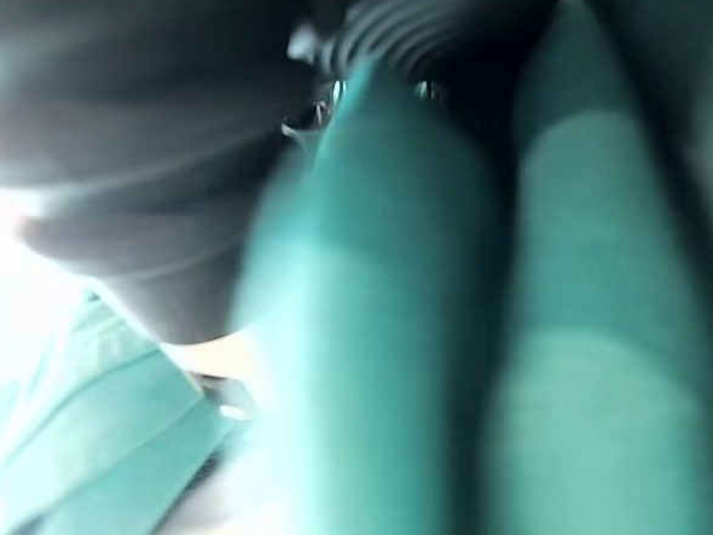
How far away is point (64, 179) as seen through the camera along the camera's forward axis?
72mm

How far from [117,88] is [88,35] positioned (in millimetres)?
23

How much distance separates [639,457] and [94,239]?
101 millimetres

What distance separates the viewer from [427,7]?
69 millimetres

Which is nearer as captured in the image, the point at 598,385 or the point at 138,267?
the point at 598,385

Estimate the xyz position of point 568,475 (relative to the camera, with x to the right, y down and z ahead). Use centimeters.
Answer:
(2.4, 2.4, 4.1)

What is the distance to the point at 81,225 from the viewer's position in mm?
72

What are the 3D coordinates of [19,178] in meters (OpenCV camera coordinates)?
(-0.063, -0.017, 0.067)

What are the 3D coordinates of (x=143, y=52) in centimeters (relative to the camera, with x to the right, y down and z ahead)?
(-2.9, -2.9, 5.1)

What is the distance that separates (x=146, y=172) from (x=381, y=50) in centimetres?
5.0

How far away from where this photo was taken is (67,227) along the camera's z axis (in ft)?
0.238

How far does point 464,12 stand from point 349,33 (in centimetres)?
2.1

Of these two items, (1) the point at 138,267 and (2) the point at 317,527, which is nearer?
(2) the point at 317,527

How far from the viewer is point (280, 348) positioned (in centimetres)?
5.1

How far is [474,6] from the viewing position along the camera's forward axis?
0.228 feet

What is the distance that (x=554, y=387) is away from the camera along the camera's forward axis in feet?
0.140

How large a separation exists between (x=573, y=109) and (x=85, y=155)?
91 mm

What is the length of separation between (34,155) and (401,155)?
7.0cm

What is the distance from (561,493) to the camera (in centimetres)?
4.2

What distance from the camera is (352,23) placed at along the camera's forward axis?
0.230 ft
